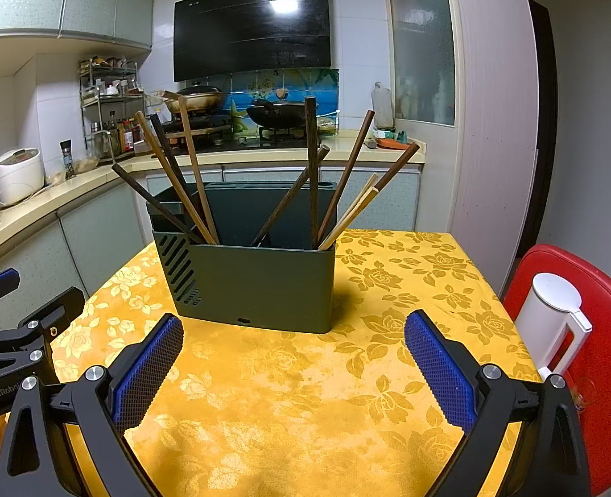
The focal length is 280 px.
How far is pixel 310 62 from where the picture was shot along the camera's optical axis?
1.129m

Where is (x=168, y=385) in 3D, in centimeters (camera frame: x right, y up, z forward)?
(-14.5, -14.8, 24.2)

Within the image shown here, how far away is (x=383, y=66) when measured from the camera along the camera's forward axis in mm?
1212

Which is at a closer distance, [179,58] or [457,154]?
[457,154]

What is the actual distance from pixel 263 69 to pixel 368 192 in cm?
128.6

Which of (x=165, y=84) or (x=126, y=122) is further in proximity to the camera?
(x=165, y=84)

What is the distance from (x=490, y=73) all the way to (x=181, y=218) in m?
0.833

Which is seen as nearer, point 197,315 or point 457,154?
point 197,315

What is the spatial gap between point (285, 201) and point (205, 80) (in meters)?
1.484

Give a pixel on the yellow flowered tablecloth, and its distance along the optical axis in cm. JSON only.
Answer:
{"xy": [297, 415], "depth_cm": 22.3}

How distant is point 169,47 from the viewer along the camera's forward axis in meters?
1.170

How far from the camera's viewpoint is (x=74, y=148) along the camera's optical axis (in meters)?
0.936

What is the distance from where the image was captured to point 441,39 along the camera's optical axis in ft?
1.957

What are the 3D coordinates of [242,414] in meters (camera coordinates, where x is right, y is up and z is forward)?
(-0.058, -0.158, 0.222)

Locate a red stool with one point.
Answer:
(609, 370)

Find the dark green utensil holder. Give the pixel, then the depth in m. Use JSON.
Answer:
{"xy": [257, 277], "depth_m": 0.291}

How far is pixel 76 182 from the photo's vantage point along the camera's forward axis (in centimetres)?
77.7

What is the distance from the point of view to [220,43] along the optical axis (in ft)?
3.529

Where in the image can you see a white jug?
[551, 326]

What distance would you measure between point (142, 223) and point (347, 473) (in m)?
1.267

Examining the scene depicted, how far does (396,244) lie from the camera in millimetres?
520
